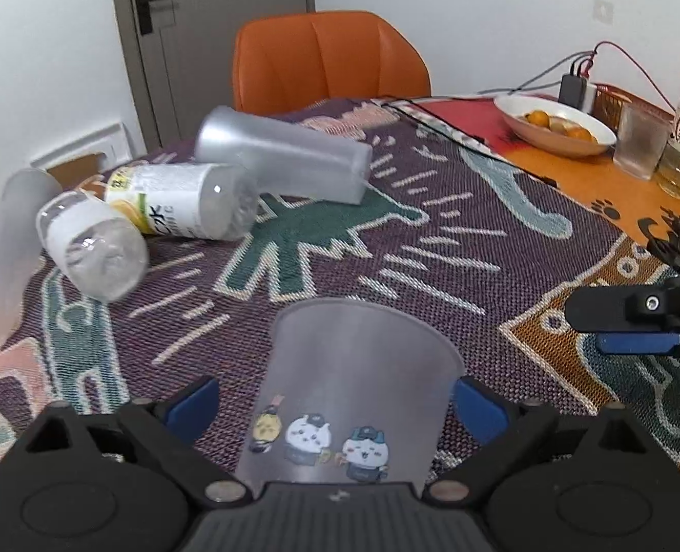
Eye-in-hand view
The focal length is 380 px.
Query: For the orange chair at (329, 57) and the grey tumbler at (286, 155), whose distance to the camera is larger?
Result: The orange chair.
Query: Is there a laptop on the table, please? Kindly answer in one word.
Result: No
Query: What distance is the fruit bowl at (554, 124) from the camera at? (in inches)
Result: Roughly 18.5 inches.
Query: what's the real distance the orange chair at (329, 57) to the fruit bowl at (554, 124)
(in inches)
Result: Close to 20.3 inches.
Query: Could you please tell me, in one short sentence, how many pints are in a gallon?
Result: There are eight pints in a gallon.
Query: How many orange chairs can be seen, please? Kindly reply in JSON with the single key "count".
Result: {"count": 1}
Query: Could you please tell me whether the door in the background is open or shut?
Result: It is shut.
